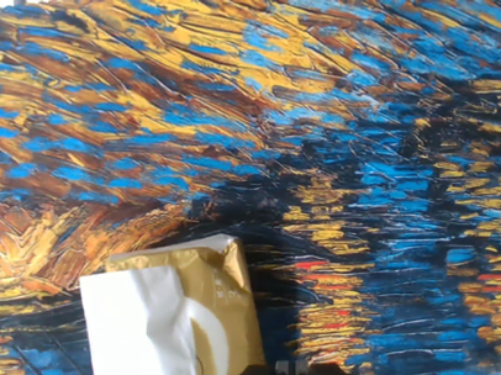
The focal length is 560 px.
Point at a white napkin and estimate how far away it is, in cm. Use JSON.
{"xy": [141, 337], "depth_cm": 34.1}
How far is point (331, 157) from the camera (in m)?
0.432
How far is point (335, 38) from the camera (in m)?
0.435
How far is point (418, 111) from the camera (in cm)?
44.0
